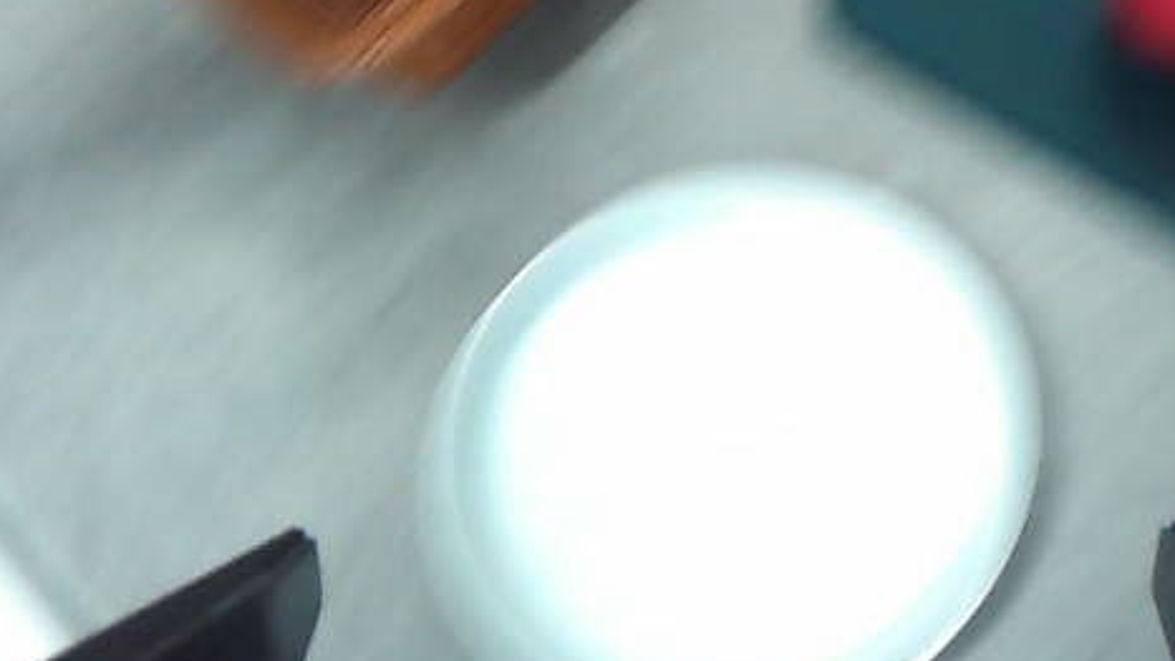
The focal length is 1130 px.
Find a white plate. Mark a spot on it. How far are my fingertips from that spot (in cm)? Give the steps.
Where the fingertips would meet: at (745, 562), depth ≈ 12.3 cm
White plate: at (735, 432), depth ≈ 36.8 cm
Forward = object depth − fingertip depth = 36.8 − 12.3 = 24.5 cm
Right of the fingertips ≈ -0.1 cm
Down from the fingertips ≈ 1.7 cm
Straight-line distance = √(forward² + right² + down²) = √(24.5² + (-0.1)² + 1.7²) = 24.6 cm
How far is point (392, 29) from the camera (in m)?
0.393
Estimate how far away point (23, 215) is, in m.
0.468
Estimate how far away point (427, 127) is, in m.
0.450
